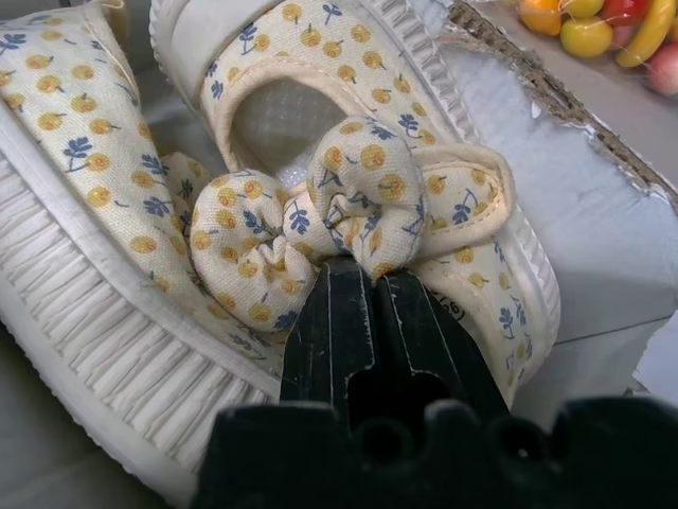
The range from the camera to the floral shoe at (350, 203) is 0.092 m.
The depth of pixel (313, 22) is 0.106 m.
From the lens, pixel (225, 153) is about 0.121 m away.
The distance from the camera to pixel (550, 277) comes out to 0.118 m.
The distance from the floral shoe at (350, 203) to pixel (412, 362) is 0.040 m.
